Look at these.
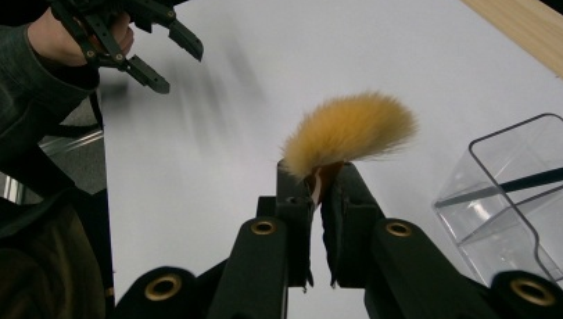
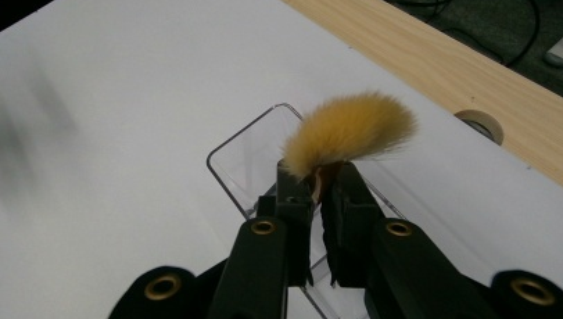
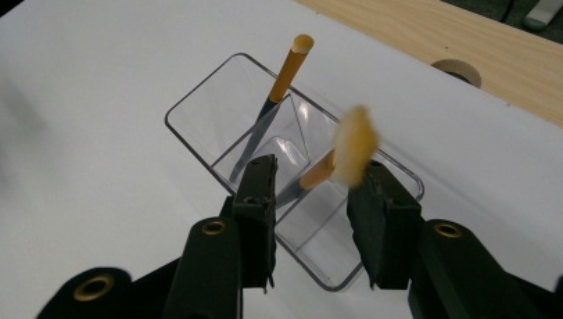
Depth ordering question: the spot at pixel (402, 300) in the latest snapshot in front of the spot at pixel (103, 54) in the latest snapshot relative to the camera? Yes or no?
Yes.

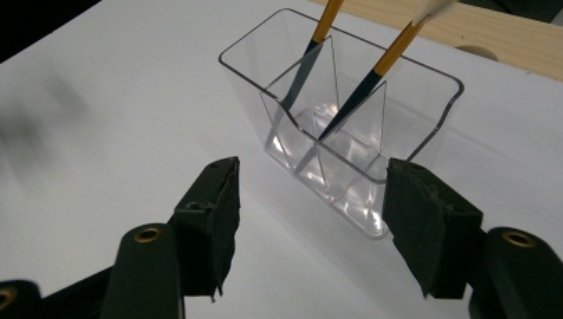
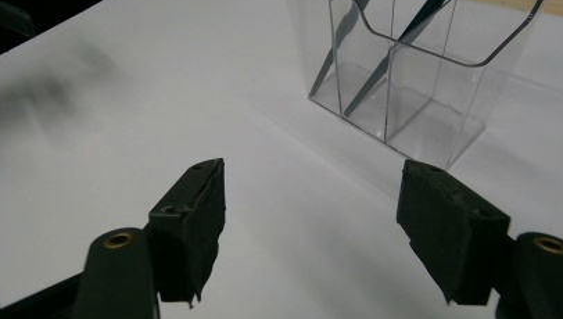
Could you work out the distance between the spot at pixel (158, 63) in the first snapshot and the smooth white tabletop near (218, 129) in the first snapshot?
Around 171 mm.

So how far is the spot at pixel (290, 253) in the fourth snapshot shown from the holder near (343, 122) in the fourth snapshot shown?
I'd say 102 mm.

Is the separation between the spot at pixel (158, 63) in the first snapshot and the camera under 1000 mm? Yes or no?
Yes.

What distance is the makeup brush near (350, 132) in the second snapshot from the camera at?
The depth is 87 mm.

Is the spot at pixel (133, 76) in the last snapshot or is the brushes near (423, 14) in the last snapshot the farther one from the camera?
The spot at pixel (133, 76) in the last snapshot, it's more distant.

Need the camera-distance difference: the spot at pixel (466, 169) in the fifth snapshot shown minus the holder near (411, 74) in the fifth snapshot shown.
Roughly 38 mm.

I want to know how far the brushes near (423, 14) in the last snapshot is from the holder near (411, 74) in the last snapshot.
They're about 43 mm apart.

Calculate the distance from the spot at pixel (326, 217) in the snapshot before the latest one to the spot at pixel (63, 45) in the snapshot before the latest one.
The distance is about 504 mm.

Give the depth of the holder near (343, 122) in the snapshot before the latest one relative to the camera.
Estimated at 169 mm.

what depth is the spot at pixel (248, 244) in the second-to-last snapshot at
225 mm from the camera.

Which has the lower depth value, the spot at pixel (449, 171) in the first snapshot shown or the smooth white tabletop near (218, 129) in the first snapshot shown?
The closer one is the spot at pixel (449, 171) in the first snapshot shown.

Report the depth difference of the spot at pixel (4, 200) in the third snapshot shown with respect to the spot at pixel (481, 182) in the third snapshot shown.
I'd say 87 mm.

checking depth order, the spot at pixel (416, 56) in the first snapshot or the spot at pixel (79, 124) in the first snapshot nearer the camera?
The spot at pixel (416, 56) in the first snapshot, by the look of it.

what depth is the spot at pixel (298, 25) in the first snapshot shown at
425 mm.

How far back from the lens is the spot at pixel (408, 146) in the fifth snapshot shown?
Approximately 196 mm.

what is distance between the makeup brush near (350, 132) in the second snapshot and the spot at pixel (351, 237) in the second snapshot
Straight line: 30 mm.

